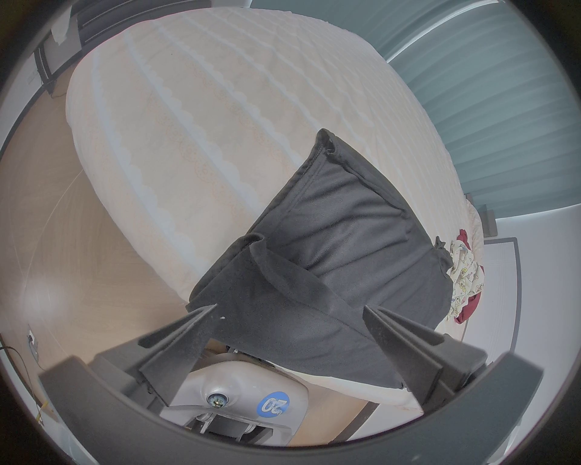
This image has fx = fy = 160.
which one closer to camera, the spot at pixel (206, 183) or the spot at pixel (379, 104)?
the spot at pixel (206, 183)
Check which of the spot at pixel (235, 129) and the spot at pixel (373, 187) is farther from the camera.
the spot at pixel (373, 187)
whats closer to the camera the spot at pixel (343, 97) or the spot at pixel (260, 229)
the spot at pixel (260, 229)
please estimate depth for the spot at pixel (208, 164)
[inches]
around 5.5 inches
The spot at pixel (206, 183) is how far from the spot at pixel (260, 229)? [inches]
around 2.7 inches
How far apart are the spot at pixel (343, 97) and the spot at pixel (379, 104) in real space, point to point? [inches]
around 6.7 inches
